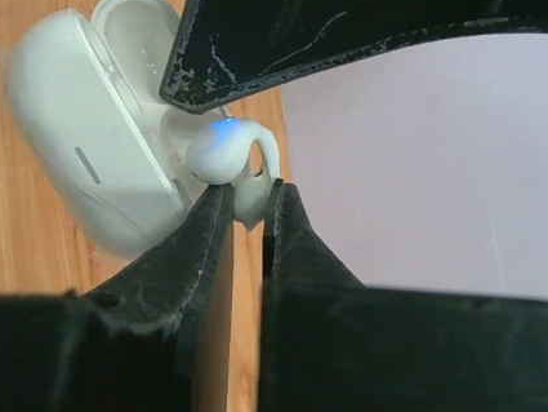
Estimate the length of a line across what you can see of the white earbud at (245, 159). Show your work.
Real span ≈ 1.9 cm
Endpoints: (220, 184), (272, 134)
Span in the image = √((272 − 220)² + (184 − 134)²) = 72 px
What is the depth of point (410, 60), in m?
0.644
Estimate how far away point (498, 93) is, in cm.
59.6
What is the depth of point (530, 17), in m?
0.106
